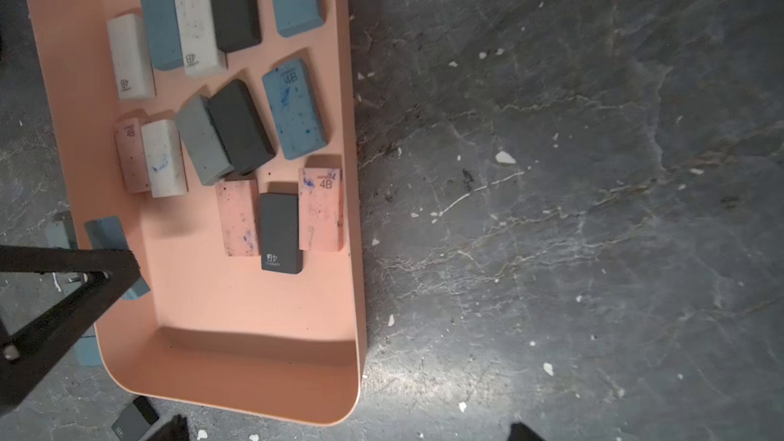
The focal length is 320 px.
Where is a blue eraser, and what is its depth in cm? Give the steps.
Location: (286, 82)
Edge pixels: (272, 115), (314, 103)
Span in the image = sqrt((314 - 272)**2 + (115 - 103)**2) = 44 px
Real span ~ 2.6 cm
Depth = focal length * real span / span in the image = 320 * 2.6 / 44 = 18.9 cm
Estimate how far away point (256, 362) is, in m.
0.229
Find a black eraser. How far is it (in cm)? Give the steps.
Location: (279, 240)
Edge pixels: (259, 233), (298, 233)
Span in the image = 298 - 259 = 39 px
Real span ~ 2.5 cm
Depth = focal length * real span / span in the image = 320 * 2.5 / 39 = 20.5 cm
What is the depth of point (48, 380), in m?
0.320
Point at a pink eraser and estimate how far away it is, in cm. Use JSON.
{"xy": [321, 180], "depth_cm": 18.1}
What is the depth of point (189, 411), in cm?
26.6
